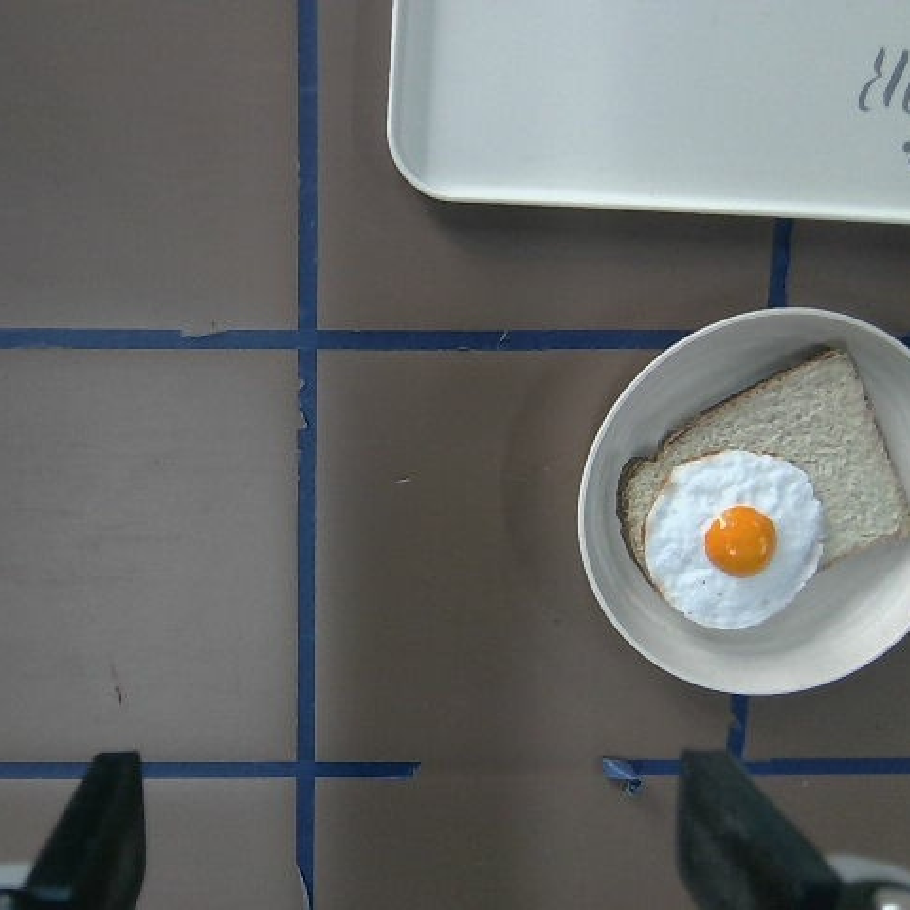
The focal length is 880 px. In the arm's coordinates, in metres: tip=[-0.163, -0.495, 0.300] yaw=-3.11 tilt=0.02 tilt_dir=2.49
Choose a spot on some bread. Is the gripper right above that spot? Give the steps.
Bread: at (808, 416)
Where the gripper would land: (353, 493)
Gap right in the picture ≈ 0.229 m
Gap up in the picture ≈ 0.038 m
Picture right, in the arm's axes = (cos(yaw), sin(yaw)) = (cos(-3.11), sin(-3.11)) = (-1.000, -0.032)
Picture up, in the arm's axes = (-sin(yaw), cos(yaw)) = (0.032, -1.000)
Move = gap right · picture right + gap up · picture up = 0.229 · (-1.000, -0.032) + 0.038 · (0.032, -1.000) = (-0.228, -0.045) m
Target = tip + move = (-0.163, -0.495) + (-0.228, -0.045) = (-0.391, -0.540) m
Distance to move = √((-0.228)² + (-0.045)²) = 0.232 m
Lined up (within 0.02 m)? 0.232 ≥ 0.02, so no
